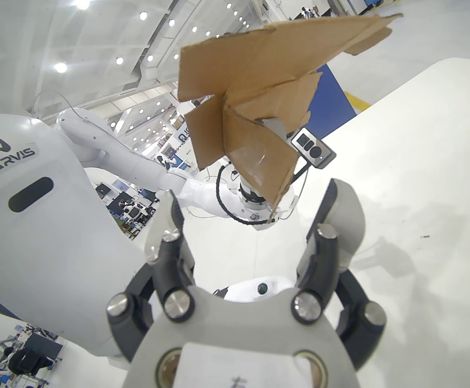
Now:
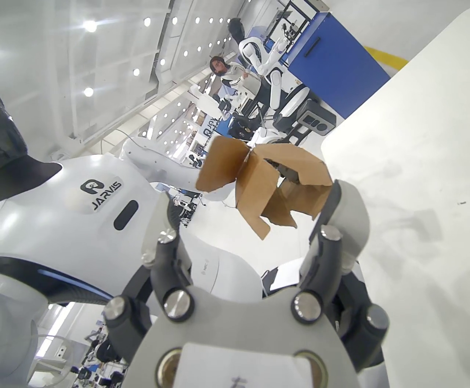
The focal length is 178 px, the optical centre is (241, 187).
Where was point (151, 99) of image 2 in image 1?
[129, 91]
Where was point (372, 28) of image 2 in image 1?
[347, 76]
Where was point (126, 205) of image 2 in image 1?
[35, 181]
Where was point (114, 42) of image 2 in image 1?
[103, 25]
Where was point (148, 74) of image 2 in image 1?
[132, 66]
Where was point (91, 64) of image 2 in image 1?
[72, 40]
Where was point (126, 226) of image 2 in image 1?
[27, 209]
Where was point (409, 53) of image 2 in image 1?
[376, 102]
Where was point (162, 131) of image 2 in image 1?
[133, 126]
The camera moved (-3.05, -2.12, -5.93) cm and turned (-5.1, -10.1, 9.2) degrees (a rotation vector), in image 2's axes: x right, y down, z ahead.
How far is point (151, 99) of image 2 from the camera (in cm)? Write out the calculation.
In image 1: (129, 91)
Lens distortion: too large to triangulate
Depth ~ 546.5 cm
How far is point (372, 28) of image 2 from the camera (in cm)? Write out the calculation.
In image 1: (347, 76)
Lens distortion: too large to triangulate
Depth ~ 218.6 cm
